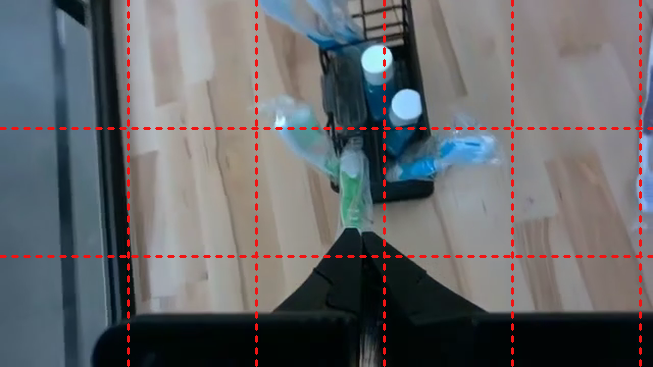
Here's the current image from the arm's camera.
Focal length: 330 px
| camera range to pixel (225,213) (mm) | 417 |
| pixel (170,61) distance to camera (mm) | 476 |
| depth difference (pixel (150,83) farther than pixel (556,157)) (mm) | 145 |
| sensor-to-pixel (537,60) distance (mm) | 354 |
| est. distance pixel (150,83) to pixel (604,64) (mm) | 562 |
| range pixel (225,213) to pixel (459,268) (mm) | 280 |
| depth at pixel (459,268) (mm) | 338 |
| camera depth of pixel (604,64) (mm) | 336 |
